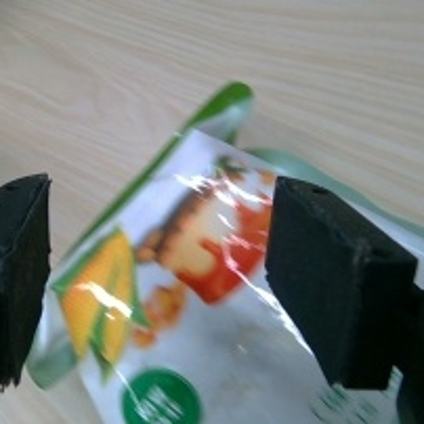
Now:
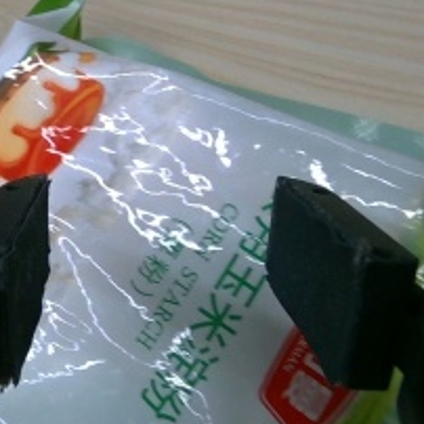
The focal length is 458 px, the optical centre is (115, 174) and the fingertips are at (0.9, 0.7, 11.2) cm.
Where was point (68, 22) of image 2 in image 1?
[231, 128]
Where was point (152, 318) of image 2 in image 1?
out of view
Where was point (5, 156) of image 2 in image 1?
[193, 267]
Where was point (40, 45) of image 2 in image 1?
[220, 159]
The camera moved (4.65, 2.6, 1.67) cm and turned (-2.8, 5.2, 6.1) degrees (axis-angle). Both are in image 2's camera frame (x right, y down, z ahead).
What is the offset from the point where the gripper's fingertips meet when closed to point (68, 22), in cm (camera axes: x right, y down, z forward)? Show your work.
Same point in image 1: (231, 128)
Lens distortion: small
With the camera's turn undone = (231, 128) rotated by (2.8, -5.2, -6.1) degrees = (182, 97)
Disparity in x = 182 − 68 = 114 px
Pixels from centre = 182 − 115 = 67 px
Depth = (focal length × move right − pixels from centre × move ahead) / disparity = (458 × 4.65 − 67 × 1.67) / 114 = (2129.7 − 111.89) / 114 = 2017.81 / 114 = 17.7 cm
Right of the camera = (x − centre x) × depth / focal length = (68 − 115) × 17.7 / 458 = -1.8 cm
Down from the camera = (y − centre y) × depth / focal length = (22 − 174) × 17.7 / 458 = -5.9 cm
Offset = (right, down, depth) − fingertips = (-1.8, -5.9, 17.7) − (0.9, 0.7, 11.2) = (-2.7, -6.6, 6.5) cm
Would the fingertips close on that exact spot? no
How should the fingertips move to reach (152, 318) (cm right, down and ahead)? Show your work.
Same point in image 1: out of view, so can't triangulate
Estimated depth ≈ 12.1 cm
Right of the camera = (x − centre x) × depth / focal length = (152 − 115) × 12.1 / 458 = 1.0 cm
Down from the camera = (y − centre y) × depth / focal length = (318 − 174) × 12.1 / 458 = 3.8 cm
Offset = (right, down, depth) − fingertips = (1.0, 3.8, 12.1) − (0.9, 0.7, 11.2) = (0.1, 3.1, 0.9) cm
Would the fingertips close on that exact spot? no
